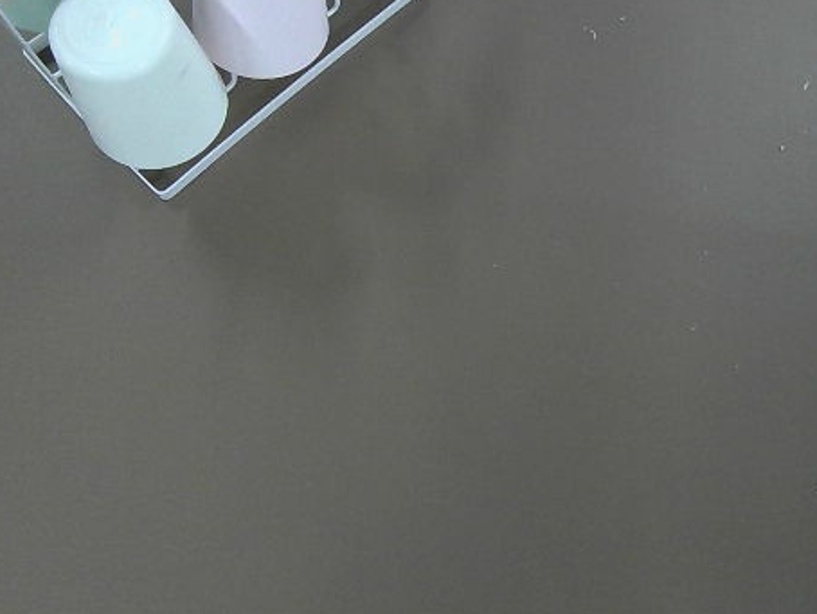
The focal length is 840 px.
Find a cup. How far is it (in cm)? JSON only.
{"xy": [146, 92], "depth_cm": 40.3}
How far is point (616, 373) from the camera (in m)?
0.553
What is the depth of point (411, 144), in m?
0.569
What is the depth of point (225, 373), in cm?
51.6
